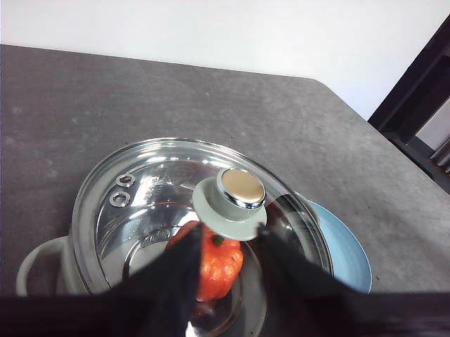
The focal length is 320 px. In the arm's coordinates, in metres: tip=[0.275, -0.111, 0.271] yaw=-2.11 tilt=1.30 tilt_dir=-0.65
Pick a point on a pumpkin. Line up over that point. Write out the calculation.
Pumpkin: at (214, 263)
Spot straight below the gripper: below the picture
Error right in the picture ≈ 0.041 m
Error up in the picture ≈ 0.101 m
Picture right, in the arm's axes = (cos(yaw), sin(yaw)) = (cos(-2.11), sin(-2.11)) = (-0.513, -0.858)
Picture up, in the arm's axes = (-sin(yaw), cos(yaw)) = (0.858, -0.513)
Move = error right · picture right + error up · picture up = 0.041 · (-0.513, -0.858) + 0.101 · (0.858, -0.513) = (0.066, -0.087) m
Target = tip + move = (0.275, -0.111) + (0.066, -0.087) = (0.341, -0.198) m
Length of the move = √(0.066² + (-0.087)²) = 0.109 m
Lined up before the move (within 0.02 m)? 0.109 ≥ 0.02, so no
